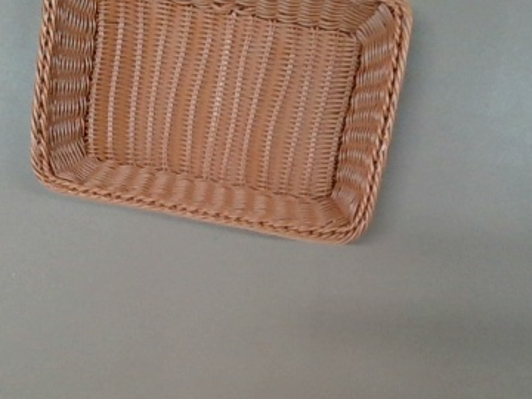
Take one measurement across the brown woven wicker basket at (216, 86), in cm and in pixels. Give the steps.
True size ≈ 33.9 cm
Edges: (41, 54), (392, 120)
Apparent size = √((392 − 41)² + (120 − 54)²) = 357 px
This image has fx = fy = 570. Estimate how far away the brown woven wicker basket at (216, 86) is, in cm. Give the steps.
Distance = focal length × true size ÷ apparent size = 570 × 33.9 ÷ 357 = 54.1 cm
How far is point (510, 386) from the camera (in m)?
0.655
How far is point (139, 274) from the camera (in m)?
0.644
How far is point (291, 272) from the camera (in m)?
0.637
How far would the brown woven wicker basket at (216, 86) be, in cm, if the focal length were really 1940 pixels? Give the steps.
Distance = focal length × true size ÷ apparent size = 1940 × 33.9 ÷ 357 = 184.2 cm
